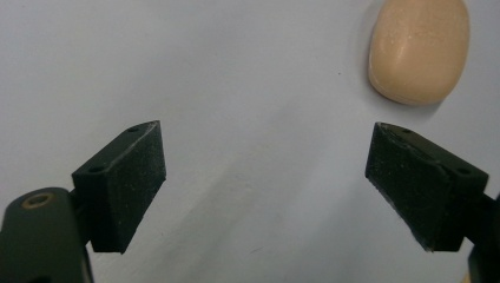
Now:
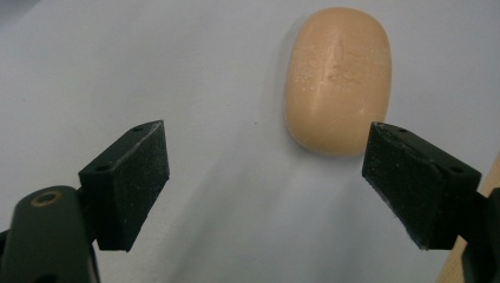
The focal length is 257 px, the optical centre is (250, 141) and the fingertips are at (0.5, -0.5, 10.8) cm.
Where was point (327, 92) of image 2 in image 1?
[413, 45]
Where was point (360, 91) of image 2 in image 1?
[442, 47]
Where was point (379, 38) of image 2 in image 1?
[461, 7]
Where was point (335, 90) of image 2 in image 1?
[420, 44]
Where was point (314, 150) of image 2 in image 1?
[393, 96]
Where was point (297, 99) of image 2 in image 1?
[385, 49]
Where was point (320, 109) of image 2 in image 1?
[405, 58]
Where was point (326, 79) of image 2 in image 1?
[412, 35]
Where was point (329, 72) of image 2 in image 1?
[415, 30]
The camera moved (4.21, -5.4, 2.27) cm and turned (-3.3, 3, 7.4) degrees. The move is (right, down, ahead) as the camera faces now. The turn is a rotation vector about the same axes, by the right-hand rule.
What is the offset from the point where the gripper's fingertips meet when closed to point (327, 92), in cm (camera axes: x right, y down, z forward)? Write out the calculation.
In image 1: (413, 45)
Lens distortion: small
Corrected for the turn = (413, 45) rotated by (3.3, -3, -7.4) degrees = (384, 12)
Parallax in y = 12 − 92 = -80 px
Pixels from centre = 12 − 141 = -129 px
Depth = (focal length × move down − pixels from centre × move ahead) ÷ parallax = (257 × (-5.4) − (-129) × 2.27) ÷ (-80) = (-1387.8 − (-292.83)) ÷ (-80) = -1094.97 ÷ (-80) = 13.7 cm
Right of the camera = (x − centre x) × depth ÷ focal length = (327 − 250) × 13.7 ÷ 257 = 4.1 cm
Down from the camera = (y − centre y) × depth ÷ focal length = (92 − 141) × 13.7 ÷ 257 = -2.6 cm
Offset = (right, down, depth) − fingertips = (4.1, -2.6, 13.7) − (0.5, -0.5, 10.8) = (3.6, -2.1, 2.9) cm
Is that point where the fingertips would close? no
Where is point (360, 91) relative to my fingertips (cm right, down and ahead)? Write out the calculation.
In image 1: (442, 47)
Lens distortion: small
Corrected for the turn = (442, 47) rotated by (3.3, -3, -7.4) degrees = (412, 10)
Parallax in y = 10 − 91 = -81 px
Pixels from centre = 10 − 141 = -131 px
Depth = (focal length × move down − pixels from centre × move ahead) ÷ parallax = (257 × (-5.4) − (-131) × 2.27) ÷ (-81) = (-1387.8 − (-297.37)) ÷ (-81) = -1090.43 ÷ (-81) = 13.5 cm
Right of the camera = (x − centre x) × depth ÷ focal length = (360 − 250) × 13.5 ÷ 257 = 5.8 cm
Down from the camera = (y − centre y) × depth ÷ focal length = (91 − 141) × 13.5 ÷ 257 = -2.6 cm
Offset = (right, down, depth) − fingertips = (5.8, -2.6, 13.5) − (0.5, -0.5, 10.8) = (5.3, -2.1, 2.7) cm
Is that point where the fingertips would close? no
